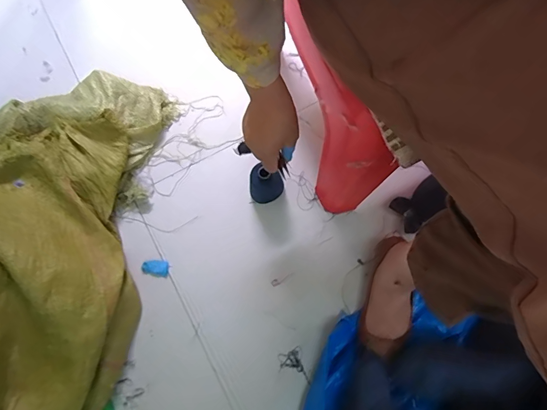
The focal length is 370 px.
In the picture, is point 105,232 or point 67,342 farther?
point 105,232

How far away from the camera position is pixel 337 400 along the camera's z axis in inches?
24.40

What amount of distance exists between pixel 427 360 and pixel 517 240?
0.516 m

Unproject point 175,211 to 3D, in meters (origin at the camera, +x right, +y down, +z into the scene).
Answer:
(-0.198, 0.012, 0.741)

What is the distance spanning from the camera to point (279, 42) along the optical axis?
1.318ft

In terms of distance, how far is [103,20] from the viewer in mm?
877

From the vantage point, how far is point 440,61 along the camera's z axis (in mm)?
214

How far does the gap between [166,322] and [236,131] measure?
1.320 ft

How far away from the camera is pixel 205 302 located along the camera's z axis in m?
0.707

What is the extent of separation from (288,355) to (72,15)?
35.54 inches

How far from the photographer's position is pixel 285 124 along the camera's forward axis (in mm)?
501

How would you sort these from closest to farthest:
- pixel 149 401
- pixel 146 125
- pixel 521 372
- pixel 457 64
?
pixel 457 64, pixel 521 372, pixel 149 401, pixel 146 125

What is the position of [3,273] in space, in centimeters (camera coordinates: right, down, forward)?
(-43.5, 11.0, 59.4)

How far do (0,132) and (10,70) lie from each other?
25.1 centimetres

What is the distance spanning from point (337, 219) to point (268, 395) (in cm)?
35.4

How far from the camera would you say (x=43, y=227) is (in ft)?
2.082

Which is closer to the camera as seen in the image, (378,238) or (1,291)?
(1,291)

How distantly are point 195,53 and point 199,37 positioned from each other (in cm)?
3.8

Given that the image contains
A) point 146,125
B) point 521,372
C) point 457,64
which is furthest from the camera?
point 146,125

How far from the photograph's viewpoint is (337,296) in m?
0.703

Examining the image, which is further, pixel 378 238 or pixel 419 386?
pixel 378 238

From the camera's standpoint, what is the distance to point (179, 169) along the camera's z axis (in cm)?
75.9

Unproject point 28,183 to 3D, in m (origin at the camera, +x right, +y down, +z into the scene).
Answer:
(-0.449, -0.039, 0.675)
